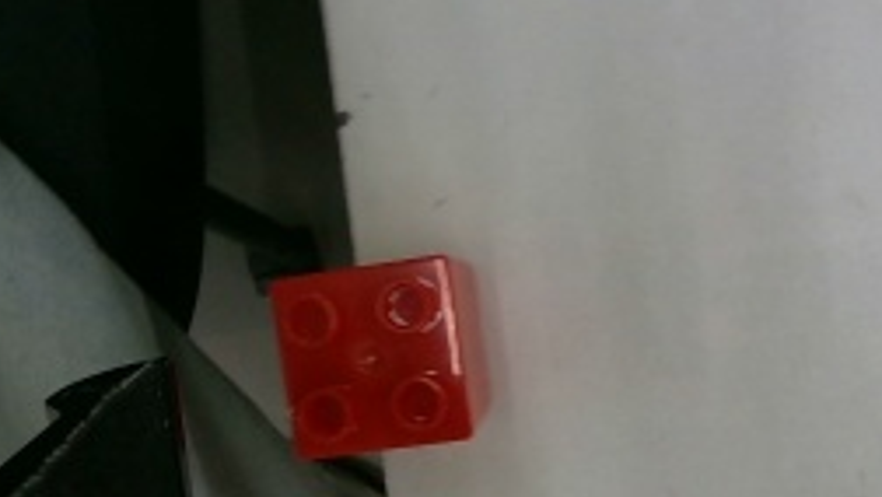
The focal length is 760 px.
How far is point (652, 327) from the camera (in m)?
0.162
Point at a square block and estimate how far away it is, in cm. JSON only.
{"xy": [386, 355], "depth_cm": 12.6}
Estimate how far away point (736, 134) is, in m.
0.160
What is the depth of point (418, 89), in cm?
16.1
